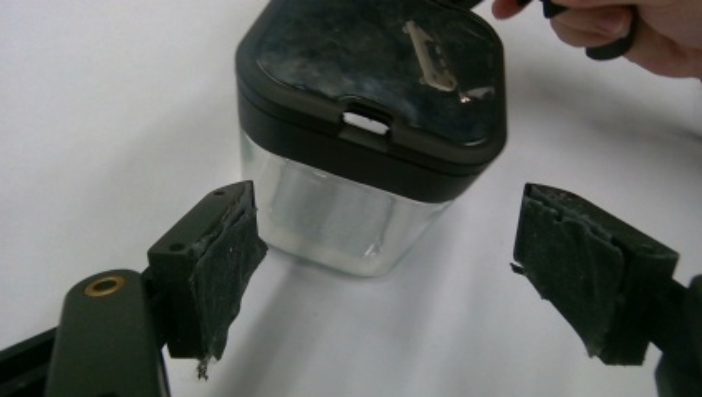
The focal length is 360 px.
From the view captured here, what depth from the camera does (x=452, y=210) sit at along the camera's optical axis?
187 millimetres

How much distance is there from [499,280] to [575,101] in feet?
0.585

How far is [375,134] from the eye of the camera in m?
0.089

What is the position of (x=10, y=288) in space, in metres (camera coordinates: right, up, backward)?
(-0.120, -0.032, -0.126)

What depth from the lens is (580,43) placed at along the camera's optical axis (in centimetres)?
20.7

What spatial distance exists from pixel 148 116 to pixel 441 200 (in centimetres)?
15.4

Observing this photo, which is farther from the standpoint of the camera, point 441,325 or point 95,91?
point 95,91

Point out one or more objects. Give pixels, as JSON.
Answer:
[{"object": "container", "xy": [331, 224]}]

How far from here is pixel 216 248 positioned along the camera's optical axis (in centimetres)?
7.3

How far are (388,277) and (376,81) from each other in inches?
3.67

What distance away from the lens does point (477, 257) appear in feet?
0.576

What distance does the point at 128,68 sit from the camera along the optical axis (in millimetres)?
192

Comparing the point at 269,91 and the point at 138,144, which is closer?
the point at 269,91

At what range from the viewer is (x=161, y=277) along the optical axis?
0.065m

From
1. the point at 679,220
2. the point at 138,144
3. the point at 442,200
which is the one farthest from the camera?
the point at 679,220

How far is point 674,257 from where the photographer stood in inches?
2.53

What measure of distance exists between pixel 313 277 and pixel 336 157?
7.4cm

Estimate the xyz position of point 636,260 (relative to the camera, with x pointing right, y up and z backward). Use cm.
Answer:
(5.2, -1.1, -6.5)
